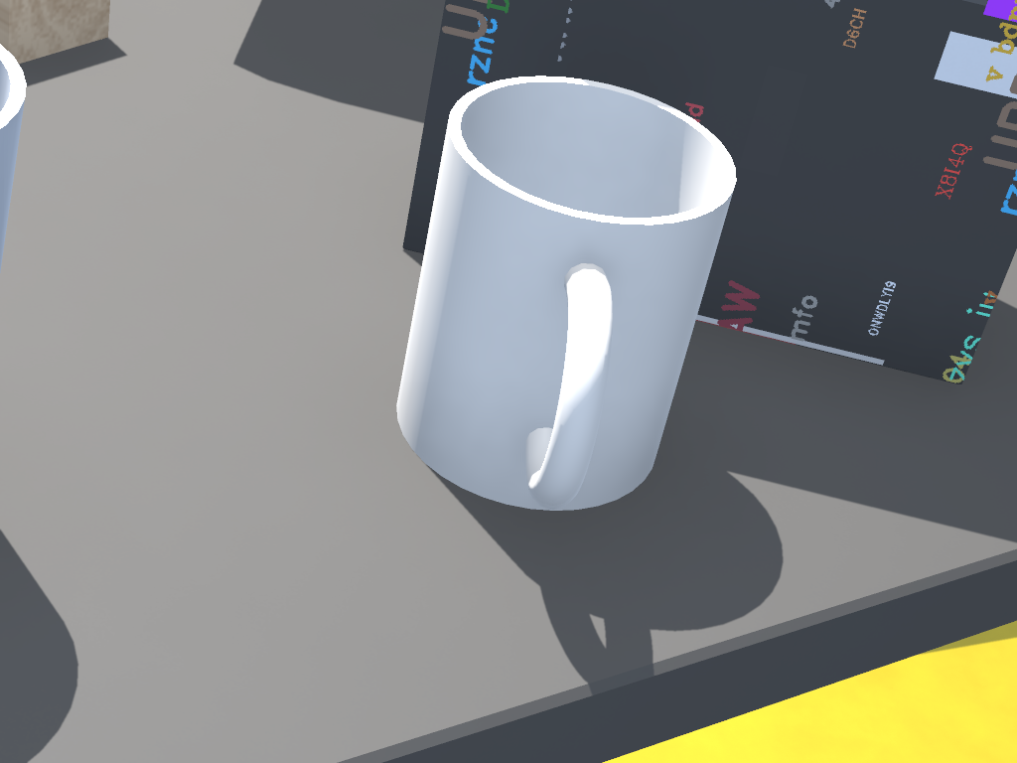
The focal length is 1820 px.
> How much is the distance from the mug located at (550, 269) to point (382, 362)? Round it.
about 9 cm
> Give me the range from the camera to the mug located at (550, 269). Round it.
about 41 cm
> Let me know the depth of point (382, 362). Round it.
about 49 cm
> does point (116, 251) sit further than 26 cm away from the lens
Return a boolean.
true
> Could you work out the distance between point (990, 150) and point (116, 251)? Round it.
about 24 cm
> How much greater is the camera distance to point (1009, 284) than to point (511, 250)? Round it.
about 18 cm
